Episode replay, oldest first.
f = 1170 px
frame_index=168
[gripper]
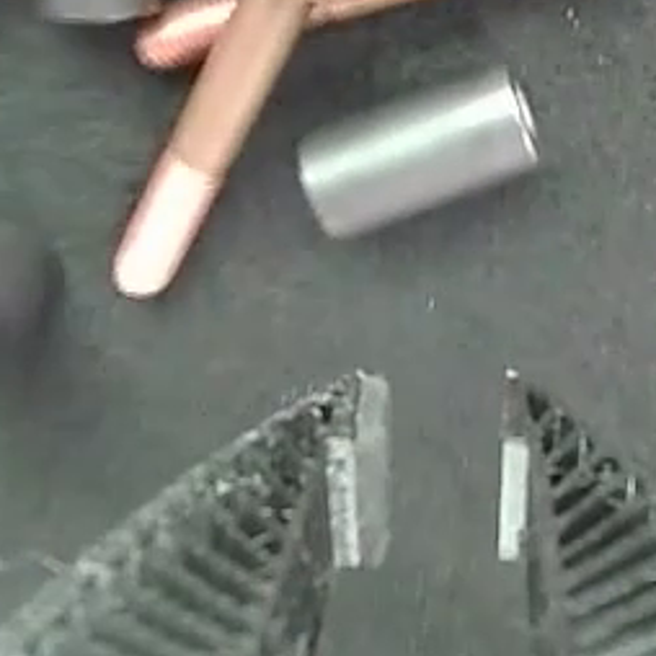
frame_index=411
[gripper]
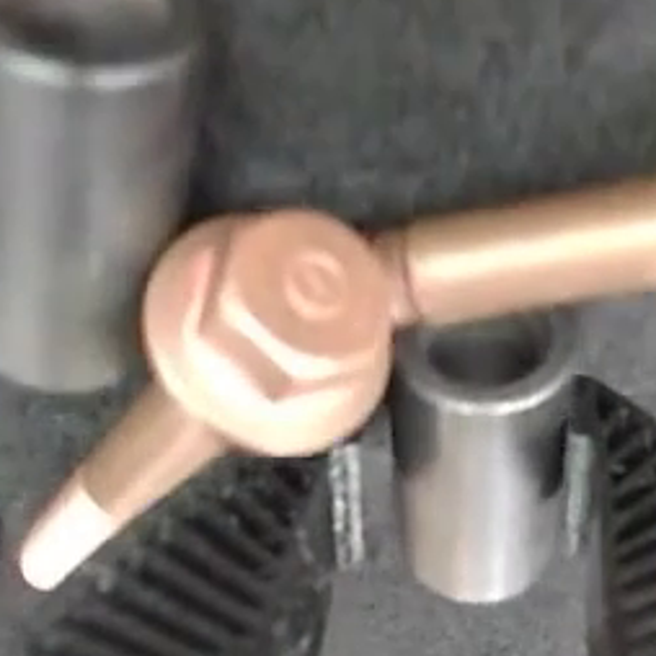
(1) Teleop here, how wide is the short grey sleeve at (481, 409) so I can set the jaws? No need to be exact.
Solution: That'd be about 0.02 m.
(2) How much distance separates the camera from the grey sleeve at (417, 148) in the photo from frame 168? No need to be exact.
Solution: About 0.18 m from the camera.
